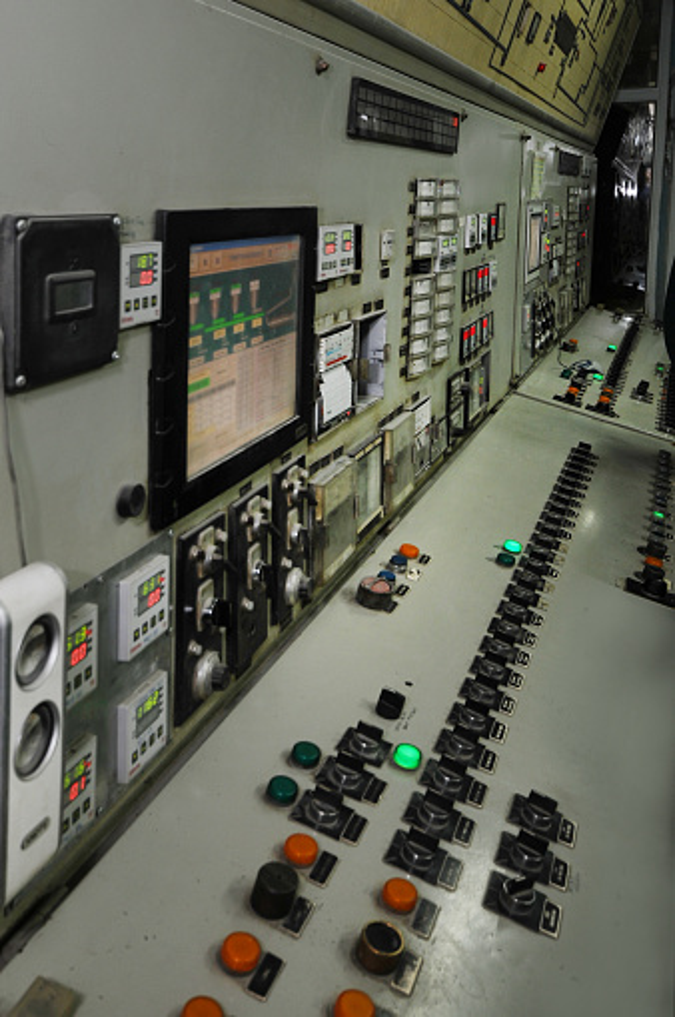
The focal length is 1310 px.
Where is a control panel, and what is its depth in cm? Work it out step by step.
Position in the image: (200, 616)
Opposite edges: (182, 722), (208, 518)
Apparent span = sqrt((208 - 182)^2 + (722 - 518)^2) = 206 px
Actual span: about 24.2 cm
Depth = focal length * actual span / apparent span = 1310 * 24.2 / 206 = 153.9 cm
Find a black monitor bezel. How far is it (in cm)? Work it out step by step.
Position in the image: (174, 358)
Opposite edges: (186, 514), (242, 210)
Apparent span = sqrt((242 - 186)^2 + (514 - 210)^2) = 309 px
Actual span: about 33.7 cm
Depth = focal length * actual span / apparent span = 1310 * 33.7 / 309 = 142.9 cm
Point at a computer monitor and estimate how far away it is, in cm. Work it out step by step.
Position in the image: (230, 352)
Opposite edges: (194, 508), (258, 208)
Apparent span = sqrt((258 - 194)^2 + (508 - 208)^2) = 307 px
Actual span: about 36.0 cm
Depth = focal length * actual span / apparent span = 1310 * 36.0 / 307 = 153.6 cm
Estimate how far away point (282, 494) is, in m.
1.73
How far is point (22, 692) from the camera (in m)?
1.08
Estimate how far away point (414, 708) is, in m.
1.65
